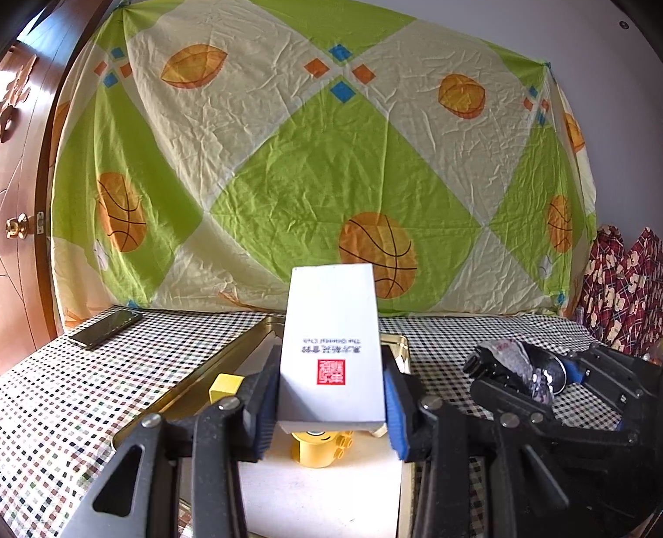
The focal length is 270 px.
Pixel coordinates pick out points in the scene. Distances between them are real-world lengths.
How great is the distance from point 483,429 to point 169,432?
101 millimetres

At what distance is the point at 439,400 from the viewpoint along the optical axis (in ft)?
0.248

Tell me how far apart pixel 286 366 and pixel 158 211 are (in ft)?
1.535

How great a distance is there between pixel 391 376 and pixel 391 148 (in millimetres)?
450

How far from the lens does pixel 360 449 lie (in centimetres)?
19.1

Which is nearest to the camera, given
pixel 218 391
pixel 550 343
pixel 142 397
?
pixel 218 391

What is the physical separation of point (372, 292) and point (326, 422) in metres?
0.060

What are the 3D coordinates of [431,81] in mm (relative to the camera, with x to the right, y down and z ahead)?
(209, -399, 431)

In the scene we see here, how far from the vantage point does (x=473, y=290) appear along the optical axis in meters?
0.526

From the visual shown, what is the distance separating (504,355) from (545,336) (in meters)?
0.495

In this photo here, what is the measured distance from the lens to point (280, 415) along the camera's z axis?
0.086 meters

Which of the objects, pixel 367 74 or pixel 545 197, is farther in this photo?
pixel 545 197

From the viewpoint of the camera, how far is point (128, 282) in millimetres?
421

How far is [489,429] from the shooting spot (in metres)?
0.062

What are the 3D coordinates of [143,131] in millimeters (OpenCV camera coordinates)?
(-371, -282, 381)

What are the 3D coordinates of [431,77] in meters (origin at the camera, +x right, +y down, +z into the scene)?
(0.210, -0.410, 0.429)

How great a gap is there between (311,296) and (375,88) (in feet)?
1.575

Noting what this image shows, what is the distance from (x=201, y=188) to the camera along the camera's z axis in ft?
1.391

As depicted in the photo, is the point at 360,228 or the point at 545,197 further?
the point at 545,197

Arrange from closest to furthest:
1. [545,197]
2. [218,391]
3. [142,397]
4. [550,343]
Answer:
[218,391]
[142,397]
[550,343]
[545,197]

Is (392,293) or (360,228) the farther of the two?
(392,293)

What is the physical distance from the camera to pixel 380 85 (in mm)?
422

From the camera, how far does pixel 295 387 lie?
9.2 centimetres
